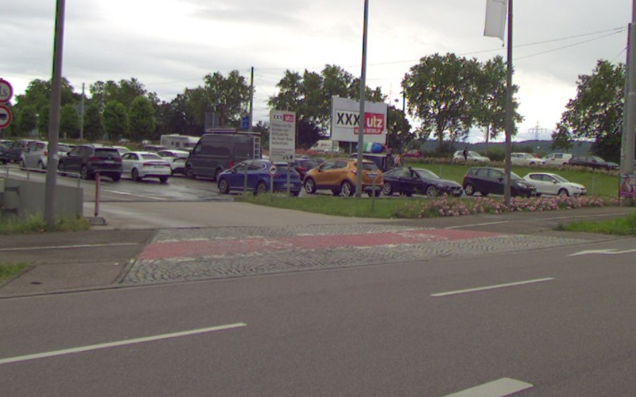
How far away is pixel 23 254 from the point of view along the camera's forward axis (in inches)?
431

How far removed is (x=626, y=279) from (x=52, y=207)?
33.3 feet

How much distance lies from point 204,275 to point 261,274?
3.00ft

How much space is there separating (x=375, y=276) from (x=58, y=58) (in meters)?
7.55

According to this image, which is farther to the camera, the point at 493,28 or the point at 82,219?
the point at 493,28

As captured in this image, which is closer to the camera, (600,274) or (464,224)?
(600,274)

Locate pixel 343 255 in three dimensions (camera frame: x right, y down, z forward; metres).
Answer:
(0.45, 0.98, 13.22)

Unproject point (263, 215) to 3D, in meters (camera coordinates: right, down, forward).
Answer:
(-1.50, 0.45, 19.77)

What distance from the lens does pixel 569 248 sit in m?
15.8

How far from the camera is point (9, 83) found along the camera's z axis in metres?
18.2

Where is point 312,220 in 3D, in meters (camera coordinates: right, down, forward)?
(-0.16, 0.54, 18.99)

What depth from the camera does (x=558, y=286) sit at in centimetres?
1012

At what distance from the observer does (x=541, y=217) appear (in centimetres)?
2242

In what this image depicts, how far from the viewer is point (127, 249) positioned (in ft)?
39.4

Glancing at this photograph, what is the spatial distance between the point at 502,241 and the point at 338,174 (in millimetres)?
15348

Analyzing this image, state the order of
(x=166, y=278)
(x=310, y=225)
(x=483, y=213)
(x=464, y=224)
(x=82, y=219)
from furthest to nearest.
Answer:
(x=483, y=213) > (x=464, y=224) > (x=310, y=225) > (x=82, y=219) > (x=166, y=278)

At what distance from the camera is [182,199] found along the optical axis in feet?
78.3

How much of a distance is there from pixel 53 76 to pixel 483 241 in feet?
32.3

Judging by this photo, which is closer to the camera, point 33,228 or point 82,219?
point 33,228

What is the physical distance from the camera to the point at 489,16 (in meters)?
24.0

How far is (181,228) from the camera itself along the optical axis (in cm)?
1537

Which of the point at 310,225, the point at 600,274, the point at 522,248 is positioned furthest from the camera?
the point at 310,225

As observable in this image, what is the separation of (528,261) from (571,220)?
9.27m
